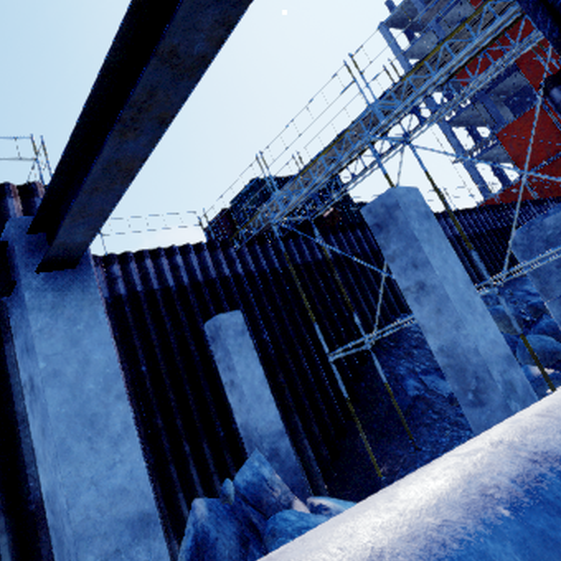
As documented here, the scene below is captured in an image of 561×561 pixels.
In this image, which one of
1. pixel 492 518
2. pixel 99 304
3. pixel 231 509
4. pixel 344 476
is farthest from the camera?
pixel 344 476

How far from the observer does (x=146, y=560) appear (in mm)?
3839

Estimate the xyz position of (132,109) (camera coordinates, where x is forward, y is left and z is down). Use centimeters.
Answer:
(256, 77, -89)

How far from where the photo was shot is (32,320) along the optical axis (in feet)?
12.9

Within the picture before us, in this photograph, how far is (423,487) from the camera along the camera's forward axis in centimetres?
176

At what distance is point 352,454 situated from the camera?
15984 mm

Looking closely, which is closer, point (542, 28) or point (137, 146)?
point (137, 146)

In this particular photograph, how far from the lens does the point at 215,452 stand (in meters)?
14.0

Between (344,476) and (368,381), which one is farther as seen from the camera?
(368,381)

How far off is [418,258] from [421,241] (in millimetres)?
219

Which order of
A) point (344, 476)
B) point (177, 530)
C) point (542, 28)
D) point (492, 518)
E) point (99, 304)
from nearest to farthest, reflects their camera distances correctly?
1. point (492, 518)
2. point (542, 28)
3. point (99, 304)
4. point (177, 530)
5. point (344, 476)

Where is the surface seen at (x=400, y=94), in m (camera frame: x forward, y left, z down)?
(12.05, -2.68, -4.30)

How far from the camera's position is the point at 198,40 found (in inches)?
89.2

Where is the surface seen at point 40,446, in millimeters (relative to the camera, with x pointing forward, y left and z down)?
(4025, 1838, 1234)

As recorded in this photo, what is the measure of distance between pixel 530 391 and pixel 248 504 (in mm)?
3862

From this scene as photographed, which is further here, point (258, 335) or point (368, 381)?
point (368, 381)

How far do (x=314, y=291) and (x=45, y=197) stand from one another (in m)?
14.8

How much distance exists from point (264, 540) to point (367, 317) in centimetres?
1281

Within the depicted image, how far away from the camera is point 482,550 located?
1535mm

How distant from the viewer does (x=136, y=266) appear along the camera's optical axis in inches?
575

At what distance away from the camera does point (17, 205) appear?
9032 millimetres

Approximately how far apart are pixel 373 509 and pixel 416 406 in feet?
50.3

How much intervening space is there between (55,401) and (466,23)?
996 cm
